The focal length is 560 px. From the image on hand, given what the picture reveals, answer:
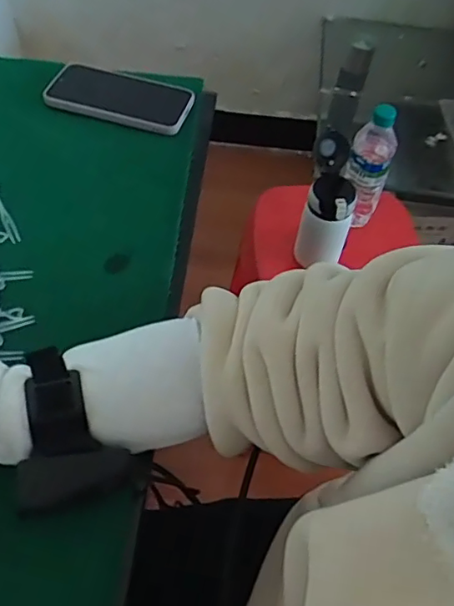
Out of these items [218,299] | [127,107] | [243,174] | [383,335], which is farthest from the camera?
[243,174]

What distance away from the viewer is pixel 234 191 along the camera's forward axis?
157.5 centimetres

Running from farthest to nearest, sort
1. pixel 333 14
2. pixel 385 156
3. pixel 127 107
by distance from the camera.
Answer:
pixel 333 14, pixel 385 156, pixel 127 107

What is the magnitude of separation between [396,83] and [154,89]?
82.3 cm

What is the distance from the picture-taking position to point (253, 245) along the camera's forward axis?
0.913m

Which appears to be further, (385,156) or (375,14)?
(375,14)

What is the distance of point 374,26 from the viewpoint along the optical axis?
4.528ft

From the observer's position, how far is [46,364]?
0.387m

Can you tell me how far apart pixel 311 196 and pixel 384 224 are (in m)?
0.326

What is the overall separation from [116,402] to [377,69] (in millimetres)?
1193

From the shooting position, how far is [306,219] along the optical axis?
82.0 centimetres

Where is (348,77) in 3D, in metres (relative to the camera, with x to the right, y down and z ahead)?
(0.303, -0.563, 1.383)

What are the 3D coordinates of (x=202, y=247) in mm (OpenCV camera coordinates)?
(-66, -150, 1514)

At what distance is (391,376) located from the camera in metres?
0.302

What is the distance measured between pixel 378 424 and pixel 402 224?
0.836 metres

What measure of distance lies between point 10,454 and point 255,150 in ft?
4.793

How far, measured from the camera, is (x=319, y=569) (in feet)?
0.994

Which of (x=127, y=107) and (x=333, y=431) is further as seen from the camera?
(x=127, y=107)

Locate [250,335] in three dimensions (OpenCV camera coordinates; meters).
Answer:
(0.015, 0.021, 0.362)

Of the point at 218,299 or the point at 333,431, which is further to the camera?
the point at 218,299

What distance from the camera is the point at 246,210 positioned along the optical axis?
159.0 centimetres

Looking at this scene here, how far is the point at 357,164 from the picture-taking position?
2.768ft

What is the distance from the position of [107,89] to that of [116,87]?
0.012 m
